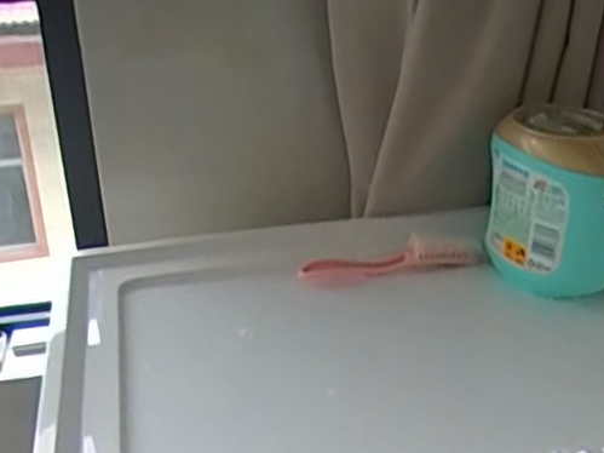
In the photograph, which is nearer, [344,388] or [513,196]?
[513,196]

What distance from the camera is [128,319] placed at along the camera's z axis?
873 mm

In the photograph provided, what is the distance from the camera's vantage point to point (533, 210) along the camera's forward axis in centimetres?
78.2

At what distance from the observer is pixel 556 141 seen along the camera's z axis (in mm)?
746

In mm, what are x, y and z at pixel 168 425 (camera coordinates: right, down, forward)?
(-154, 230, 969)

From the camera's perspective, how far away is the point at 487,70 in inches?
33.97

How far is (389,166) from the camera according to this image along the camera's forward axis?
926mm

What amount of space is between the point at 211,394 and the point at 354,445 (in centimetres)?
17.6

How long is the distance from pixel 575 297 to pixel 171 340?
0.420 m

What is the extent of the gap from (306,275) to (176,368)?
0.598ft

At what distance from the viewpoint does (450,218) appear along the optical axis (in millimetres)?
908

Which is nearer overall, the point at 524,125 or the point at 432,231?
the point at 524,125

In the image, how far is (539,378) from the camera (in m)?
0.879

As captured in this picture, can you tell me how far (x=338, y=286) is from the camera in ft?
2.927

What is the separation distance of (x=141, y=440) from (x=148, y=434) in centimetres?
1.0

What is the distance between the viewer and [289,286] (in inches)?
34.69

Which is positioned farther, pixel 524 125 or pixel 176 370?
pixel 176 370

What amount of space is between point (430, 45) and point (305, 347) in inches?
13.59

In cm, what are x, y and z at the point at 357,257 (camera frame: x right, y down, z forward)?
(5.9, 3.3, 88.6)

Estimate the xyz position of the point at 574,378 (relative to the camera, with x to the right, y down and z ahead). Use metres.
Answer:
(0.282, 0.157, 0.858)

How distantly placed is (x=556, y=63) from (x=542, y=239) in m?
0.218
